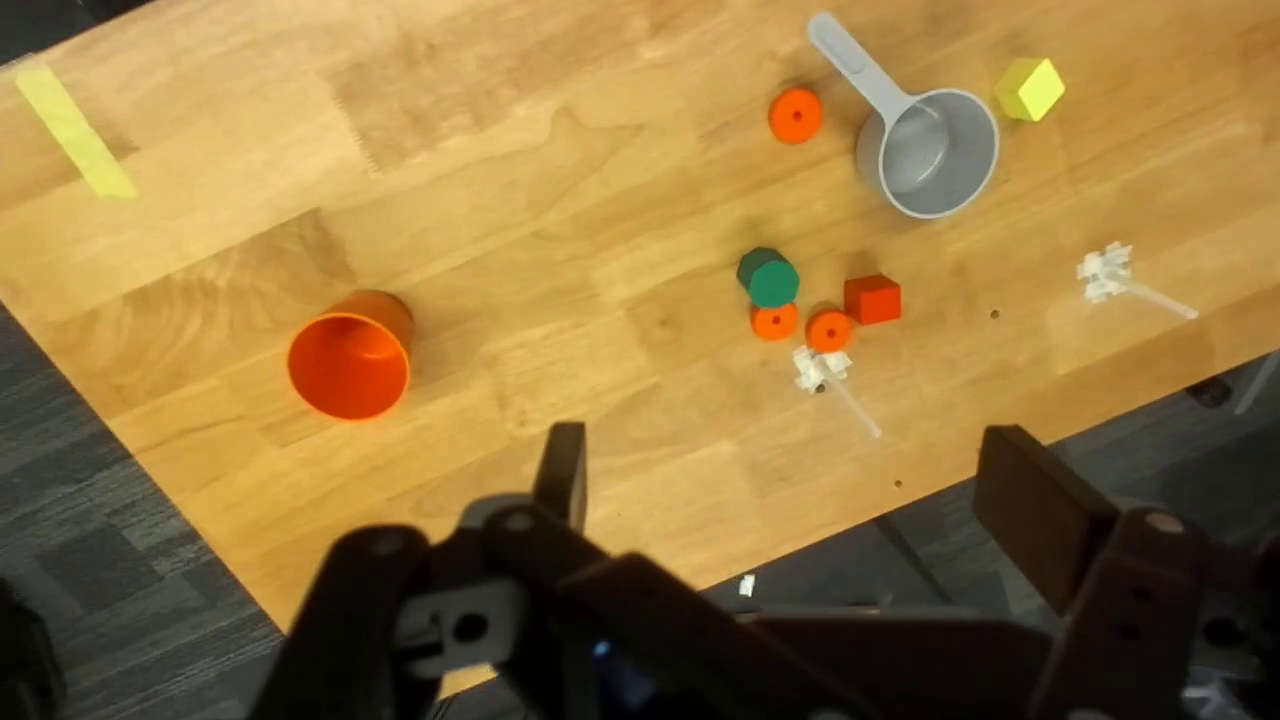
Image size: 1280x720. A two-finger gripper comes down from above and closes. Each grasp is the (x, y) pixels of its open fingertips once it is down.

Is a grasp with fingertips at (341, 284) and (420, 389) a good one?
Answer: Yes

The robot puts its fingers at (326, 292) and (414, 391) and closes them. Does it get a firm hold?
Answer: Yes

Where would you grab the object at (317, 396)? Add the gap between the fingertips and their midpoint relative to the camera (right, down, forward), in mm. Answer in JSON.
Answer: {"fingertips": [[303, 309], [422, 372]], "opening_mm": 90, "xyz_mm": [-197, -15, 520]}

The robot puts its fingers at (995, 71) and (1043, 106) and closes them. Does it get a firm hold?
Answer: Yes

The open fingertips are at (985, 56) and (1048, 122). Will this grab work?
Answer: Yes

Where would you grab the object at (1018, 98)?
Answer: [[1008, 132], [1030, 43]]

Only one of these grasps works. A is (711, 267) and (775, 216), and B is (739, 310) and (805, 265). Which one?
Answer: B

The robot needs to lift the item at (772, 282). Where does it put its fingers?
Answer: [[736, 300], [789, 246]]

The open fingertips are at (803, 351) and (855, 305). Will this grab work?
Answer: No

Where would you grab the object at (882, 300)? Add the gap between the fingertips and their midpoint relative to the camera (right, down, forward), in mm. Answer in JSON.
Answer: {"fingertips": [[799, 300], [906, 293]], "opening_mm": 89, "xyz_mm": [168, -53, 586]}

